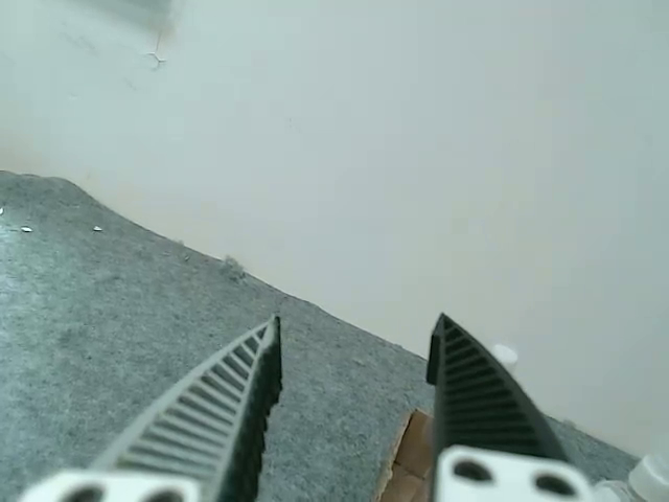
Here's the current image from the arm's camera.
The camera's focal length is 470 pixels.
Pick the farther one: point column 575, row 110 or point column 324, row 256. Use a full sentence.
When point column 575, row 110 and point column 324, row 256 are compared by camera distance, the farther is point column 324, row 256.
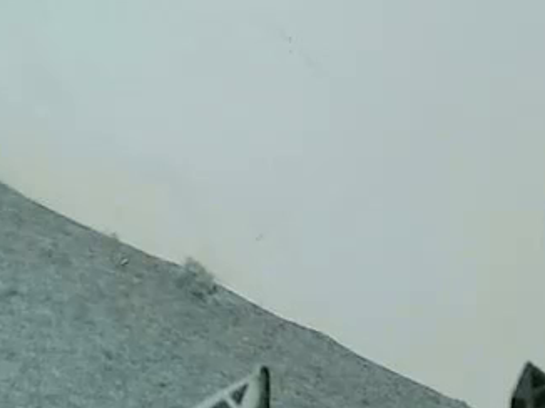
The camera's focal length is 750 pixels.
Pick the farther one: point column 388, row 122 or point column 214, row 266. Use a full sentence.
When point column 388, row 122 and point column 214, row 266 are compared by camera distance, the farther is point column 214, row 266.
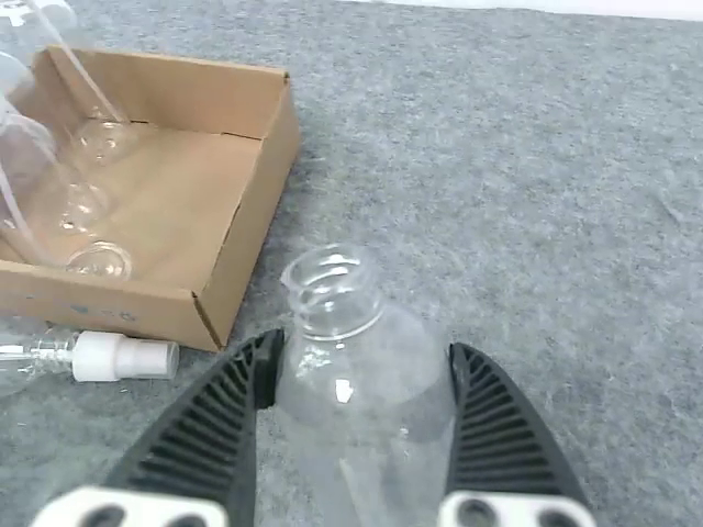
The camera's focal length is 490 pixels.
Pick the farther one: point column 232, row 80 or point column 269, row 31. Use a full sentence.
When point column 232, row 80 and point column 269, row 31 are compared by camera distance, the farther is point column 269, row 31.
